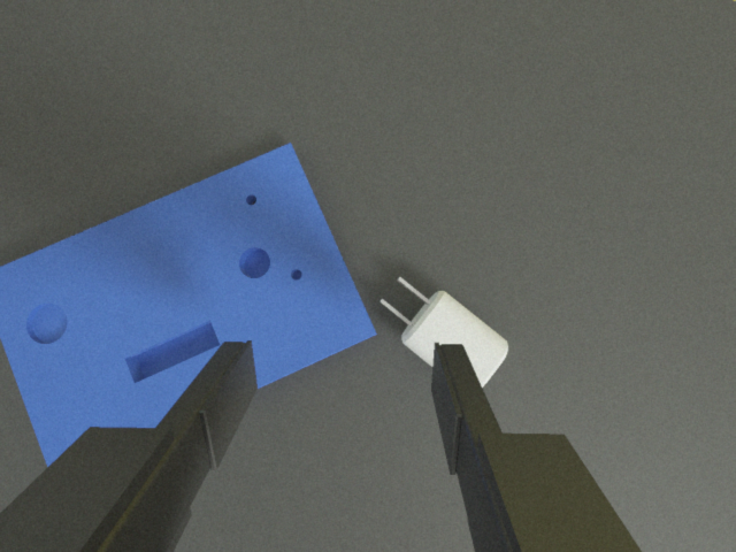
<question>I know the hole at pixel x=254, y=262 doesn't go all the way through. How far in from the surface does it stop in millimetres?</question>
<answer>7 millimetres</answer>
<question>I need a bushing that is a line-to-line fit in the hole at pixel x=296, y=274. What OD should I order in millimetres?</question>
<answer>5 millimetres</answer>
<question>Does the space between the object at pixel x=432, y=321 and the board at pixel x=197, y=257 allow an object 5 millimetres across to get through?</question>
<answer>yes</answer>
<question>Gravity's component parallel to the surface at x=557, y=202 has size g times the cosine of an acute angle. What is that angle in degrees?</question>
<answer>90 deg</answer>
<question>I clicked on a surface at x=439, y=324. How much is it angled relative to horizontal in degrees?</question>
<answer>0 deg</answer>
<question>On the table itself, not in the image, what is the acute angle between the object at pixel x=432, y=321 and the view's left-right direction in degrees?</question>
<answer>39 deg</answer>
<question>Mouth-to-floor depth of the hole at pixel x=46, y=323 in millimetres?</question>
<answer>3 millimetres</answer>
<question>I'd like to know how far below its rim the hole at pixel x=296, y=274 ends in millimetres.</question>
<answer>5 millimetres</answer>
